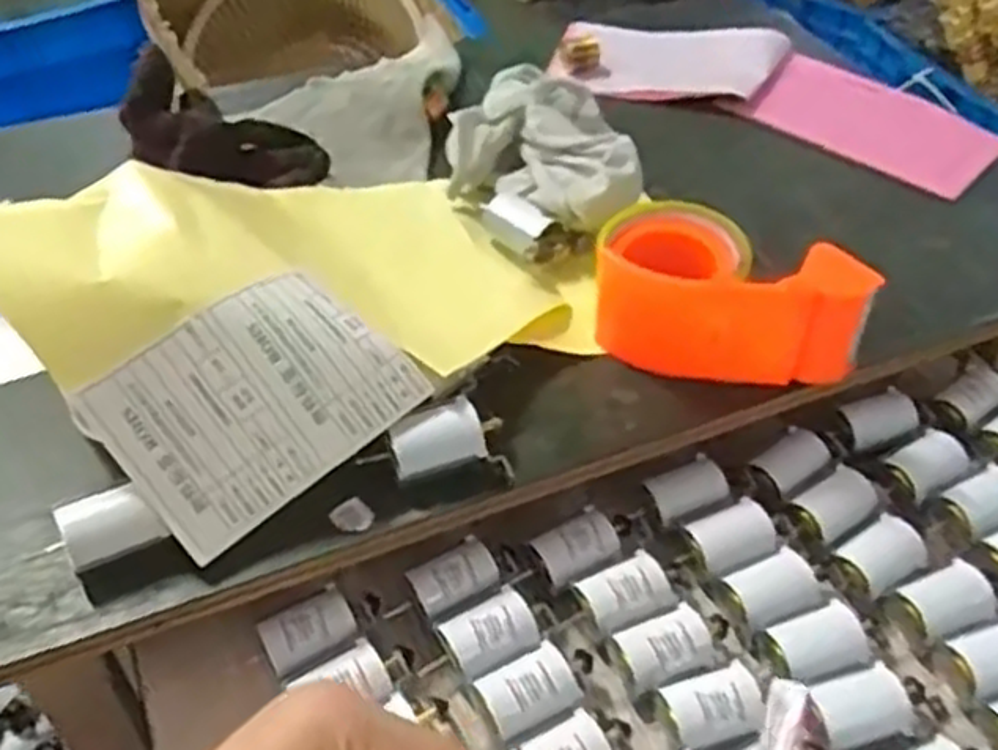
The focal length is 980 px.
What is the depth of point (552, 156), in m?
0.67
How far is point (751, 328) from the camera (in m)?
0.56
